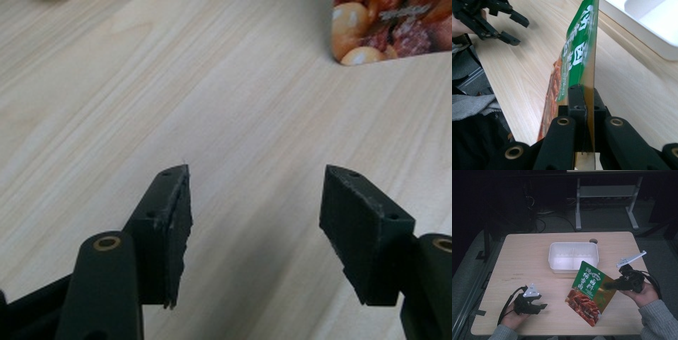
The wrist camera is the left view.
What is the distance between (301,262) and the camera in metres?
0.125

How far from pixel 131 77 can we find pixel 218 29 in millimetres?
55

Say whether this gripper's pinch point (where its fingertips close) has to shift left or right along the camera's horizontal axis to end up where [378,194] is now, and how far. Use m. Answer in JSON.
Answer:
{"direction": "right", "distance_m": 0.028}

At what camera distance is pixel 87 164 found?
5.59 inches

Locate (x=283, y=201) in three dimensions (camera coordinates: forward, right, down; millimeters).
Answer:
(134, 25, 14)

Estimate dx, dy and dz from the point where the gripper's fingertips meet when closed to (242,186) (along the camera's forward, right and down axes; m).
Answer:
(0.024, -0.004, 0.000)

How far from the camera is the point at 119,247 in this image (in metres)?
0.065

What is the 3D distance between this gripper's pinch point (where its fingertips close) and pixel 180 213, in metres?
0.038

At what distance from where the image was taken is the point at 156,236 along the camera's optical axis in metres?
0.070

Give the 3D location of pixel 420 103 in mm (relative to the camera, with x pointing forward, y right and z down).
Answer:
(151, 97, -33)

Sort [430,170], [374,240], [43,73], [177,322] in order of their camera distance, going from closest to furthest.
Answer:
[374,240] < [177,322] < [430,170] < [43,73]

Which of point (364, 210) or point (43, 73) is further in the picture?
point (43, 73)

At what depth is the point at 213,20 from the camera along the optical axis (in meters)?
0.173

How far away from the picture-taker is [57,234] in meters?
0.131

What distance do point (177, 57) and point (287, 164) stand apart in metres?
0.083

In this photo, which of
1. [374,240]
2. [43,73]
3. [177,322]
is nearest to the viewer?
[374,240]

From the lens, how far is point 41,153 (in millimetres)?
145

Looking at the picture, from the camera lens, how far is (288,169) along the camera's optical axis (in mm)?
139

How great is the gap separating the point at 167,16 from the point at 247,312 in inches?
6.26

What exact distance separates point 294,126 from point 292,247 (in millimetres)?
57

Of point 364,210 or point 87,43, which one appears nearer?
point 364,210

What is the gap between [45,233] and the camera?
0.131m

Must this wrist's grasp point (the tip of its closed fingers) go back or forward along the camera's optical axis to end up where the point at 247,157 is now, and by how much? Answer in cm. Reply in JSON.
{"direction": "forward", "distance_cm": 2.9}

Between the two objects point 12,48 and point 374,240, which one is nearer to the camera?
point 374,240

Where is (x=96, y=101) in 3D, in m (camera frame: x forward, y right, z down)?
(0.155, -0.065, -0.034)

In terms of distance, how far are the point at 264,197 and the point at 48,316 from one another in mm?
92

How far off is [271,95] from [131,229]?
4.24 inches
